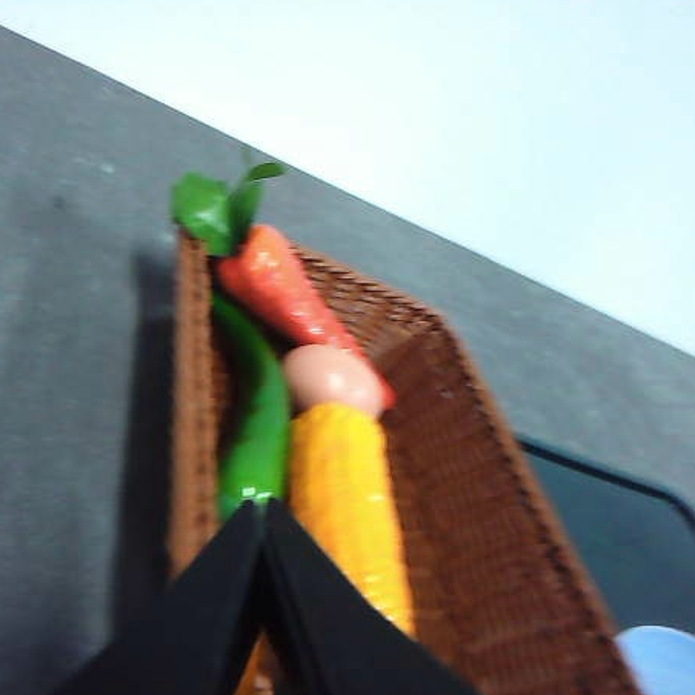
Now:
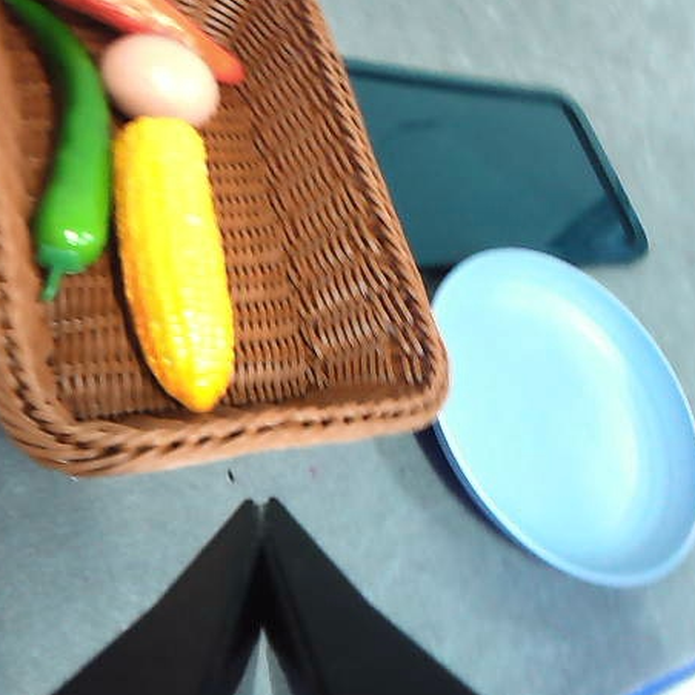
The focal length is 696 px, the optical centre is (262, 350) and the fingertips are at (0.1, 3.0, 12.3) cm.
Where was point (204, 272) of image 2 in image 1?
[386, 551]
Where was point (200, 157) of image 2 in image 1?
[380, 443]
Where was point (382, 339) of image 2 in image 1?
[571, 689]
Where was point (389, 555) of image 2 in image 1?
out of view
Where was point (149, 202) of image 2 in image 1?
[333, 473]
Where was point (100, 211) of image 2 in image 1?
[276, 479]
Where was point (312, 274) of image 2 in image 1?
[474, 602]
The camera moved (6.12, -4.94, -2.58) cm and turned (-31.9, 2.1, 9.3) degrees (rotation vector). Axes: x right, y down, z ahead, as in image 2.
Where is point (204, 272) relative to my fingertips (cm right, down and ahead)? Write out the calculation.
In image 1: (386, 551)
Lens distortion: small
Corrected for the turn = (386, 551) rotated by (31.9, -2.1, -9.3) degrees = (359, 134)
Parallax in x = 359 − 204 = 155 px
Pixels from centre = 359 − 262 = 97 px
Depth = (focal length × move right − pixels from centre × move ahead) ÷ parallax = (696 × 6.12 − 97 × (-2.58)) ÷ 155 = (4259.52 − (-250.26)) ÷ 155 = 4509.78 ÷ 155 = 29.1 cm
Right of the camera = (x − centre x) × depth ÷ focal length = (204 − 262) × 29.1 ÷ 696 = -2.4 cm
Down from the camera = (y − centre y) × depth ÷ focal length = (272 − 350) × 29.1 ÷ 696 = -3.3 cm
From the fingertips = (right, down, depth) − fingertips = (-2.4, -3.3, 29.1) − (0.1, 3.0, 12.3) = (-2.5, -6.3, 16.8) cm
Between the fingers? no
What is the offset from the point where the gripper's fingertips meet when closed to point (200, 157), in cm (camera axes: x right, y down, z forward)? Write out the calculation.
In image 1: (380, 443)
Lens distortion: small
Corrected for the turn = (380, 443) rotated by (31.9, -2.1, -9.3) degrees = (344, 17)
Parallax in x = 344 − 200 = 144 px
Pixels from centre = 344 − 262 = 82 px
Depth = (focal length × move right − pixels from centre × move ahead) ÷ parallax = (696 × 6.12 − 82 × (-2.58)) ÷ 144 = (4259.52 − (-211.56)) ÷ 144 = 4471.08 ÷ 144 = 31.0 cm
Right of the camera = (x − centre x) × depth ÷ focal length = (200 − 262) × 31.0 ÷ 696 = -2.8 cm
Down from the camera = (y − centre y) × depth ÷ focal length = (157 − 350) × 31.0 ÷ 696 = -8.6 cm
From the fingertips = (right, down, depth) − fingertips = (-2.8, -8.6, 31.0) − (0.1, 3.0, 12.3) = (-2.9, -11.6, 18.7) cm
Between the fingers? no
